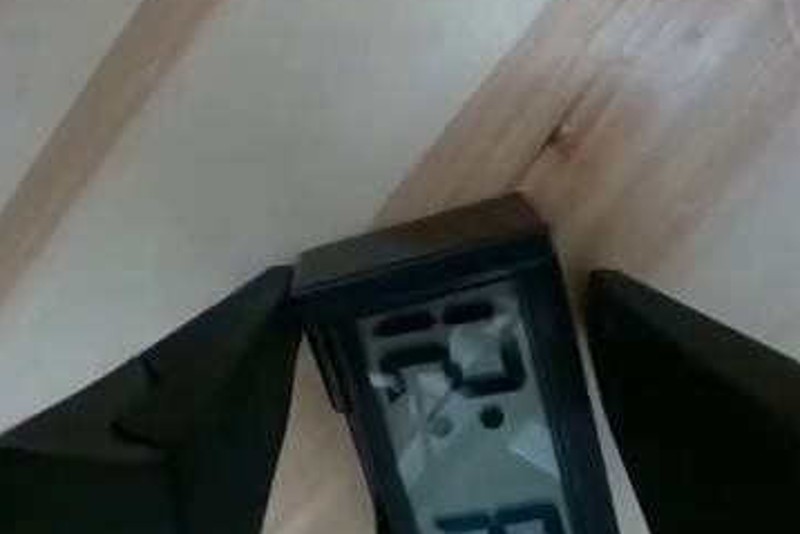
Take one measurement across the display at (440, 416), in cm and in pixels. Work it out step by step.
Physical span: about 2.8 cm
Endpoints: (353, 439), (585, 380)
Span in pixels = sqrt((585 - 353)^2 + (439 - 380)^2) = 239 px
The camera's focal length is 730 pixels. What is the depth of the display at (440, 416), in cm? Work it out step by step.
Distance = focal length * physical span / span in pixels = 730 * 2.8 / 239 = 8.6 cm
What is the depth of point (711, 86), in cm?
9.0
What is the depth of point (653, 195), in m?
0.09
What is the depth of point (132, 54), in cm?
8.8
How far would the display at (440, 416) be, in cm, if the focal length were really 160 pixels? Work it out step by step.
Distance = focal length * physical span / span in pixels = 160 * 2.8 / 239 = 1.9 cm
